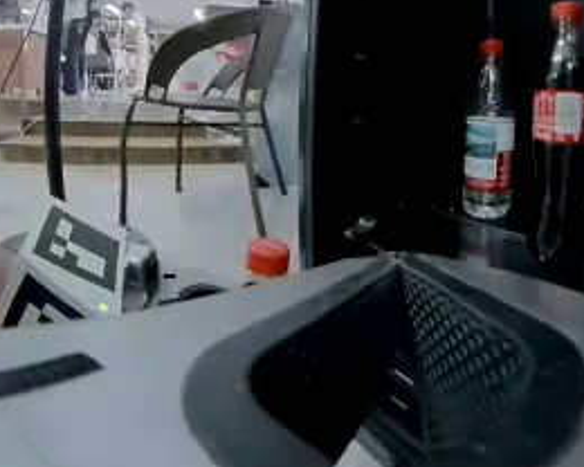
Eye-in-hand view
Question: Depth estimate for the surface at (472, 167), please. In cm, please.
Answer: 38.1 cm

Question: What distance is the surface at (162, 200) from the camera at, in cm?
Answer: 145.3 cm

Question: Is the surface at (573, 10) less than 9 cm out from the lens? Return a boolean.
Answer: false

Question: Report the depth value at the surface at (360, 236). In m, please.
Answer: 0.398 m

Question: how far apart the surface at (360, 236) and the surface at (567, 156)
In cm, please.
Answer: 23.8 cm

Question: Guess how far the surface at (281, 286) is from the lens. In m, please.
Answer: 0.104 m

